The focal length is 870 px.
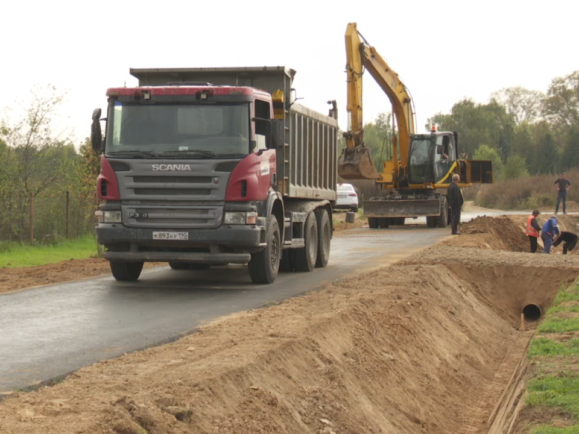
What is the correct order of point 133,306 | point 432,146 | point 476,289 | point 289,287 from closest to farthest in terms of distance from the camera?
point 133,306
point 289,287
point 476,289
point 432,146

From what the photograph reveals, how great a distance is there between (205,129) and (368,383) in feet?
17.8

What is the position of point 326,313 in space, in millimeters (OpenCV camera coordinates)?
(445, 1162, 10461)

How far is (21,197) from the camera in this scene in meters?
22.6

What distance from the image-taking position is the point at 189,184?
1295 centimetres

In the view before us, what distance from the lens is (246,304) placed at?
460 inches

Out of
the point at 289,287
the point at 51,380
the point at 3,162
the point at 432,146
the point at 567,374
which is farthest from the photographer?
the point at 432,146

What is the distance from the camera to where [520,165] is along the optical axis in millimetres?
70500

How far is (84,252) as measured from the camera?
21.2 metres

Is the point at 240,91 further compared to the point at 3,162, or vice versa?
the point at 3,162

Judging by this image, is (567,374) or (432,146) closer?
(567,374)

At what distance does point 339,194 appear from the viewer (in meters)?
44.2

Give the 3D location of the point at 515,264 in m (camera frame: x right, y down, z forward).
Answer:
(4.70, 0.98, 18.08)

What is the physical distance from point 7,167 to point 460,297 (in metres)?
12.4

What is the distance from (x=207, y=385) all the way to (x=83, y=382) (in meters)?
0.95

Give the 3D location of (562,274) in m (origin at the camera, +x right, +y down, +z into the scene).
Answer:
(5.53, 1.17, 17.64)

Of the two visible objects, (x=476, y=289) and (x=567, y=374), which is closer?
(x=567, y=374)

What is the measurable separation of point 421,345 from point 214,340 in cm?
429

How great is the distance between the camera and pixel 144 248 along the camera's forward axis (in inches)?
524

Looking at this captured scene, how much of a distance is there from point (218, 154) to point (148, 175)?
1078 millimetres

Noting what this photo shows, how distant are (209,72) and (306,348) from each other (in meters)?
7.74

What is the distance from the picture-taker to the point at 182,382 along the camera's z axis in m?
6.51

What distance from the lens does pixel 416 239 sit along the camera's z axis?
26.0 metres
